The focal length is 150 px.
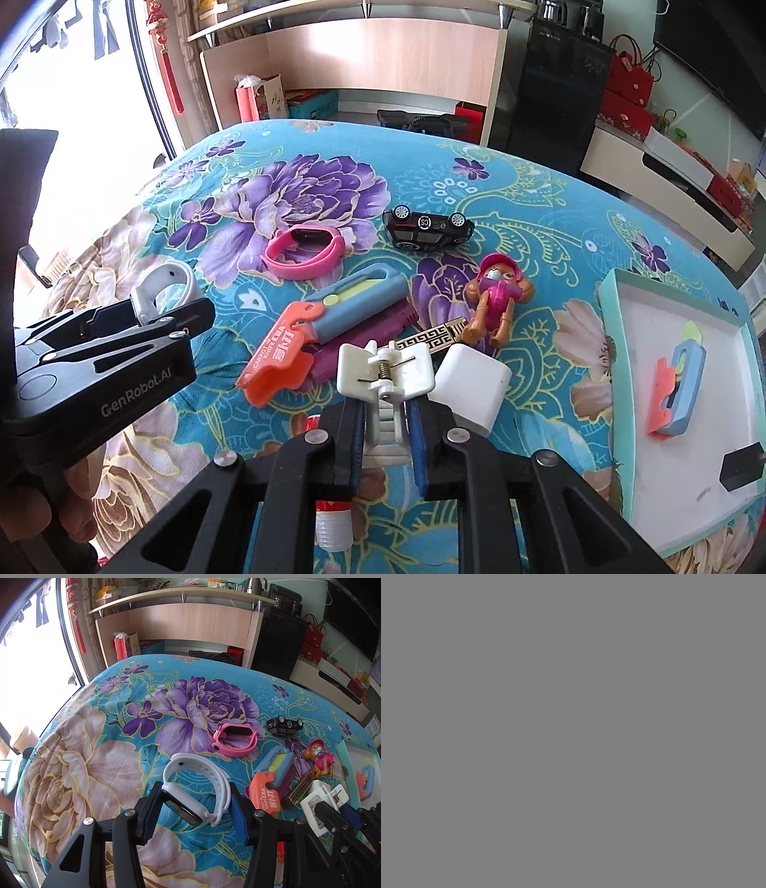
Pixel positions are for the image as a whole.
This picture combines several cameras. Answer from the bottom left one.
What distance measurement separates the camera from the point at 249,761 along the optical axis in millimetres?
189

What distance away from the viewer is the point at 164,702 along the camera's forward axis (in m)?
0.244

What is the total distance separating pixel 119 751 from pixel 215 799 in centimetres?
14.4

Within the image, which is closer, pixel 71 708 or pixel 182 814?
pixel 182 814

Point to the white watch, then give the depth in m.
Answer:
(197, 789), 0.164 m

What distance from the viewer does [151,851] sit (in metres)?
0.121

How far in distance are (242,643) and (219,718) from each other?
1.259m

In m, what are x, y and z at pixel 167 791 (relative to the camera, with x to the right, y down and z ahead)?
(-0.017, 0.031, 0.094)

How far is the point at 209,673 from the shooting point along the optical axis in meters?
0.315

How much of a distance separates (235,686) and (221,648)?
1.326m

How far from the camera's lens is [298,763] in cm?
19.2

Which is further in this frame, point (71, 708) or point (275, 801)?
point (71, 708)

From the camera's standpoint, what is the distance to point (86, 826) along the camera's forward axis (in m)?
0.055

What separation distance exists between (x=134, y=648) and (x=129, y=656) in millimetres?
88

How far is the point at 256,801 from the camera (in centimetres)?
13.4

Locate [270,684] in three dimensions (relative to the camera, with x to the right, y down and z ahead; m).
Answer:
(0.189, -0.151, 0.300)

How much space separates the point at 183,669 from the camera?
320mm

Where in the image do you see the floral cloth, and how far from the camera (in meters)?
(94, 764), 0.171 meters

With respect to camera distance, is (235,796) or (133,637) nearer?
(235,796)
